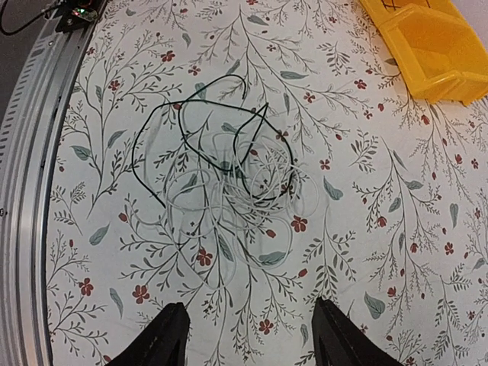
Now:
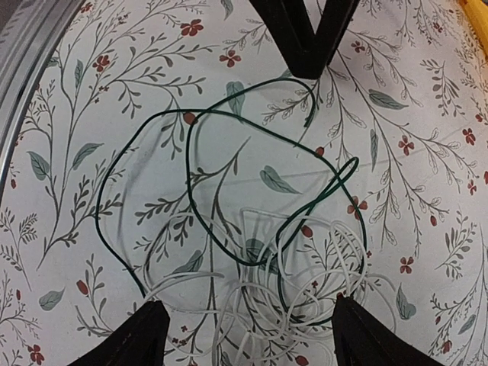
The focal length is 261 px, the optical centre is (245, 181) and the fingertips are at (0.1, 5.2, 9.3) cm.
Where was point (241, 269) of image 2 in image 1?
[220, 178]
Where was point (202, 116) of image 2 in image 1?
[184, 104]
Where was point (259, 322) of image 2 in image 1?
[237, 209]
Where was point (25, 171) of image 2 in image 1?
[71, 158]
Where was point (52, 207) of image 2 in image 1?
[96, 174]
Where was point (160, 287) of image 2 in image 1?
[174, 201]
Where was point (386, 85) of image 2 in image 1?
[292, 66]
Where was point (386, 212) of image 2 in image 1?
[301, 135]
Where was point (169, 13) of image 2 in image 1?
[151, 49]
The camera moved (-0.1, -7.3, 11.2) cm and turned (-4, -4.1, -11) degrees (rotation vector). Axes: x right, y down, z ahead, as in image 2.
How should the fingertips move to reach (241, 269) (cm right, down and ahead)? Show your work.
Same point in image 1: (220, 178)
Lens distortion: small
Corrected for the turn = (220, 178) rotated by (4, 4.1, 11) degrees = (241, 157)
Disparity in y = 157 - 269 = -112 px
Pixels from centre = 157 - 181 = -24 px
Depth = (focal length * move down - pixels from centre * move ahead) / disparity = (261 * (-7.3) - (-24) * 11.2) / (-112) = (-1905.3 - (-268.8)) / (-112) = -1636.5 / (-112) = 14.6 cm
Right of the camera: about -0.2 cm
Down from the camera: about 5.1 cm
Offset = (right, down, depth) - fingertips = (-0.2, 5.1, 14.6) - (0.1, 5.2, 9.3) = (-0.3, -0.1, 5.3) cm
Between the fingers? no
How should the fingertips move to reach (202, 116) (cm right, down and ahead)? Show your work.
Same point in image 1: (184, 104)
Lens distortion: too large to triangulate
Estimated depth: about 16.2 cm
Right of the camera: about -2.7 cm
Down from the camera: about -4.2 cm
Offset = (right, down, depth) - fingertips = (-2.7, -4.2, 16.2) - (0.1, 5.2, 9.3) = (-2.8, -9.4, 6.9) cm
Between the fingers? no
